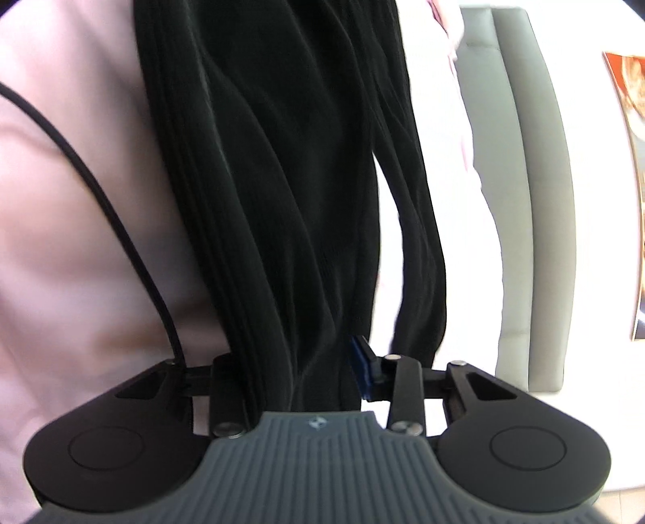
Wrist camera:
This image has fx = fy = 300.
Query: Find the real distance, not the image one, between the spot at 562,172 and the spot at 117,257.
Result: 146.3 cm
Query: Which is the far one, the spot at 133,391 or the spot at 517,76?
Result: the spot at 517,76
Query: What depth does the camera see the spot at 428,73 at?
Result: 55.7 cm
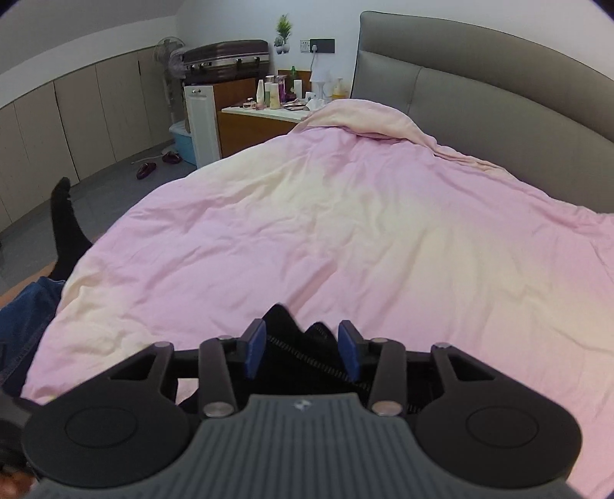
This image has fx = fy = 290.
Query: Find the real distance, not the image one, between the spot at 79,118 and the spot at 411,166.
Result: 303.3 cm
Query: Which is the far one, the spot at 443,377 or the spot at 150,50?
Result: the spot at 150,50
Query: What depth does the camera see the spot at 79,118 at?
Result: 192.5 cm
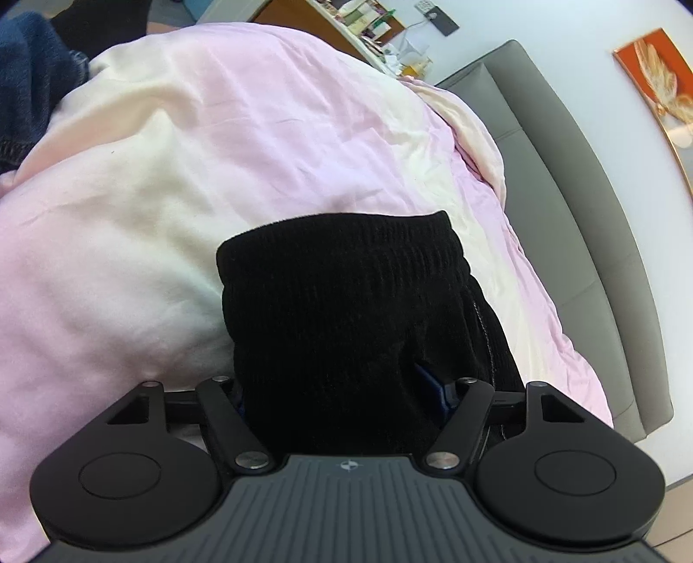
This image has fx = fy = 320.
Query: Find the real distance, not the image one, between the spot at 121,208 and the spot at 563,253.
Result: 126.3 cm
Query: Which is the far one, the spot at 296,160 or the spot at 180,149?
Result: the spot at 296,160
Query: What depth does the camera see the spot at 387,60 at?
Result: 111.3 cm
